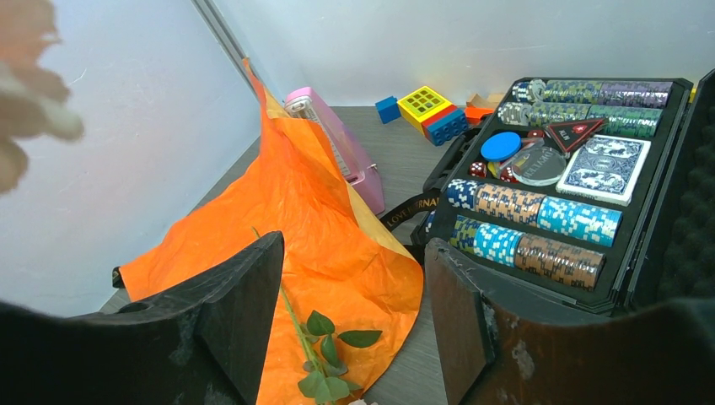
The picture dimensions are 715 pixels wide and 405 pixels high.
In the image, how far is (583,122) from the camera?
0.426 meters

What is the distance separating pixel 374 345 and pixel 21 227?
0.647 m

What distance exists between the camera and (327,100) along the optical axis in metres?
0.864

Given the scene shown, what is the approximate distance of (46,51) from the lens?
2.001ft

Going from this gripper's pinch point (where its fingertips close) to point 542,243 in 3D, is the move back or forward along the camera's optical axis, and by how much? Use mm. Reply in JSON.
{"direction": "forward", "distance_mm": 197}

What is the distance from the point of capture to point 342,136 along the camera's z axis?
519mm

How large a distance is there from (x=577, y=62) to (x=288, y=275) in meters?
0.517

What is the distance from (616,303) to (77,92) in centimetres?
85.3

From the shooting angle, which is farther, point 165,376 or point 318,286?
point 318,286

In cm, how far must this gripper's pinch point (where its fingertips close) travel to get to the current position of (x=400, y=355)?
29.2

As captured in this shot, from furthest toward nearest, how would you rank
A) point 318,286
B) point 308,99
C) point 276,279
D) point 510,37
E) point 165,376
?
point 510,37, point 318,286, point 308,99, point 276,279, point 165,376

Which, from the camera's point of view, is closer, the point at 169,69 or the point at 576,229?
the point at 576,229

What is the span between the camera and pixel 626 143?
0.394 m

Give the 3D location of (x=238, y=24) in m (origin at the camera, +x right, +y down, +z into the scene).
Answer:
(-0.275, -0.405, 0.822)

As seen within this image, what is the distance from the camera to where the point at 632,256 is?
12.54 inches

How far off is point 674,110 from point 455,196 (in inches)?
10.10

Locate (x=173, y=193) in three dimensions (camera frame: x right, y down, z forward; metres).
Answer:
(-0.418, -0.022, 0.814)

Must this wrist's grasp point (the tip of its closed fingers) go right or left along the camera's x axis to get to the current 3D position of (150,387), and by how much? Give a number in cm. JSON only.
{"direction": "left", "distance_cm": 3.2}

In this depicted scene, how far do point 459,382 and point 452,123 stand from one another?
53.6 centimetres

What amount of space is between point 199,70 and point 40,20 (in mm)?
276

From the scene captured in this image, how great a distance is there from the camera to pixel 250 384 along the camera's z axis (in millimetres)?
109

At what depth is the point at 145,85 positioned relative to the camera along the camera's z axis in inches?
28.99

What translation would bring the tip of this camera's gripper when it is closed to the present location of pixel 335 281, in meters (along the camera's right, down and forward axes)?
(-0.028, 0.087, 0.336)

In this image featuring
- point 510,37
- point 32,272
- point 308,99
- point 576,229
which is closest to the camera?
point 576,229

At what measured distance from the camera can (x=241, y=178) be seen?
760 mm

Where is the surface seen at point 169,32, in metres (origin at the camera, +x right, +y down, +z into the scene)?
(-0.397, -0.358, 0.757)

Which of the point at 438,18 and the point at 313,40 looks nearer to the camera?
the point at 438,18
